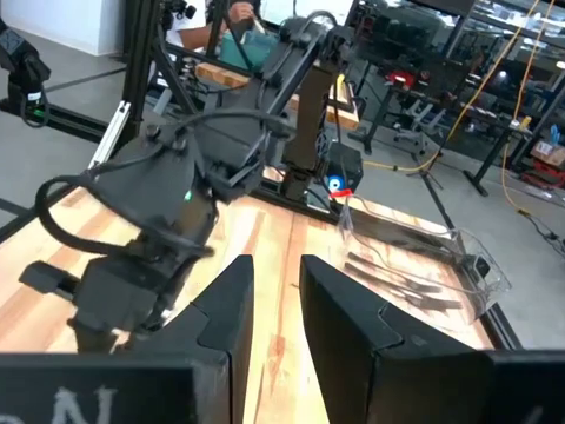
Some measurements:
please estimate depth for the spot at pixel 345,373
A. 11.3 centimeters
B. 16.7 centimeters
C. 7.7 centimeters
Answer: C
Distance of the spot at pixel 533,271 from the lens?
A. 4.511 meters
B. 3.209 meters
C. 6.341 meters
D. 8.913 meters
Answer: B
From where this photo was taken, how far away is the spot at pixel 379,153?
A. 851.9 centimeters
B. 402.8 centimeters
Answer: B
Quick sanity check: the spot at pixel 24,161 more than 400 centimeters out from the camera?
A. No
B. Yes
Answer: A
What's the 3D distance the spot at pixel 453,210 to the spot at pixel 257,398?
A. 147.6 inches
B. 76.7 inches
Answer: A
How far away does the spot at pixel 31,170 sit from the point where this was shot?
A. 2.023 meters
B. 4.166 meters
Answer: A
